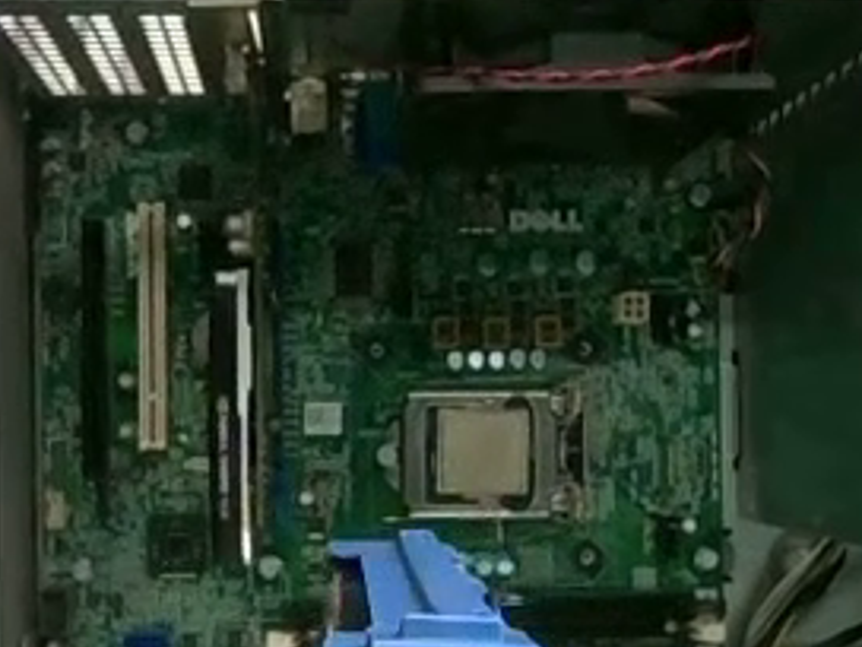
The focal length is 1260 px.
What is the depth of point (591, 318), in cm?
45.0
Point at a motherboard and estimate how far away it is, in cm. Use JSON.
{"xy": [328, 337], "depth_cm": 44.6}
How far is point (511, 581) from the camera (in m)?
0.45
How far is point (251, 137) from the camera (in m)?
0.45
